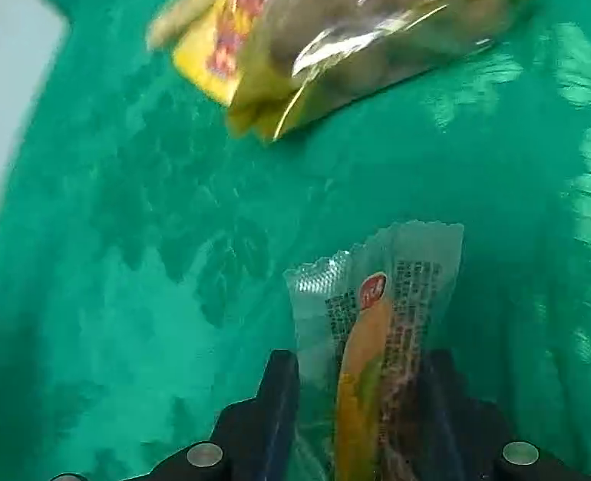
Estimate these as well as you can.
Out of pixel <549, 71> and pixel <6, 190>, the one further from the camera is pixel <6, 190>.
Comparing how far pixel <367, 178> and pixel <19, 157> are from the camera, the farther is pixel <19, 157>.
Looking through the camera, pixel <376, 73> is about 16 centimetres away.
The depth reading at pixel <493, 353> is 13 centimetres.
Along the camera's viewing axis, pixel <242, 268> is 19 centimetres out.
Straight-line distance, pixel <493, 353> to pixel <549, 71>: 10 centimetres.
